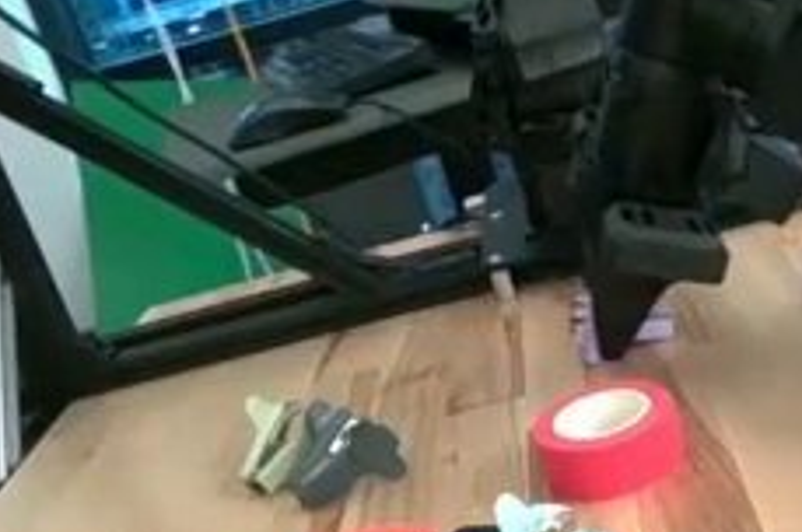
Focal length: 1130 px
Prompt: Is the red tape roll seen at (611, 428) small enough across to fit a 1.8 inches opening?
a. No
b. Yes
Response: a. No

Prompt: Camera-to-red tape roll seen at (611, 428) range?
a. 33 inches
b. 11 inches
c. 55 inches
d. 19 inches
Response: d. 19 inches

